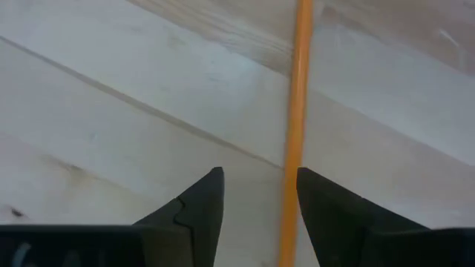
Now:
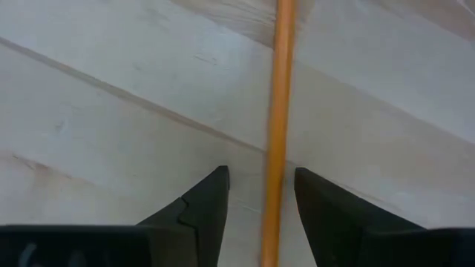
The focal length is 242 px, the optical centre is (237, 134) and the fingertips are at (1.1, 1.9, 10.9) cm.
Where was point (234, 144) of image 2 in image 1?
[253, 160]
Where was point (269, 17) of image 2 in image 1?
[275, 45]
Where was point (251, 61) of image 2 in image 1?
[260, 82]
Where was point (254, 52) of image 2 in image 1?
[262, 75]
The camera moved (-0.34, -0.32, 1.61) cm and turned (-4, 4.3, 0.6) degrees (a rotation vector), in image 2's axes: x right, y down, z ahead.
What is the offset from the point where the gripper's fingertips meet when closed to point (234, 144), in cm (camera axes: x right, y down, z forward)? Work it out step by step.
Match in image 1: (253, 160)
Lens distortion: small
Corrected for the turn = (253, 160) rotated by (4, -4.3, -0.6) degrees = (235, 143)
Parallax in x = 235 - 234 = 1 px, too small to triangulate
Estimated depth ~ 9.2 cm
Right of the camera = (x - centre x) * depth / focal length = (234 - 237) * 9.2 / 242 = -0.1 cm
Down from the camera = (y - centre y) * depth / focal length = (144 - 134) * 9.2 / 242 = 0.4 cm
Offset = (right, down, depth) - fingertips = (-0.1, 0.4, 9.2) - (1.1, 1.9, 10.9) = (-1.2, -1.5, -1.7) cm
Between the fingers? no
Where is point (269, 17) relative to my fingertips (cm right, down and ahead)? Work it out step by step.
Match in image 1: (275, 45)
Lens distortion: small
Corrected for the turn = (275, 45) rotated by (4, -4.3, -0.6) degrees = (256, 26)
Parallax in x = 256 - 269 = -13 px
Pixels from centre = 256 - 237 = 19 px
Depth = (focal length * move right - pixels from centre * move ahead) / parallax = (242 * (-0.34) - 19 * 1.61) / (-13) = (-82.28 - 30.59) / (-13) = -112.87 / (-13) = 8.7 cm
Right of the camera = (x - centre x) * depth / focal length = (269 - 237) * 8.7 / 242 = 1.2 cm
Down from the camera = (y - centre y) * depth / focal length = (17 - 134) * 8.7 / 242 = -4.2 cm
Offset = (right, down, depth) - fingertips = (1.2, -4.2, 8.7) - (1.1, 1.9, 10.9) = (0.1, -6.1, -2.2) cm
Between the fingers? no
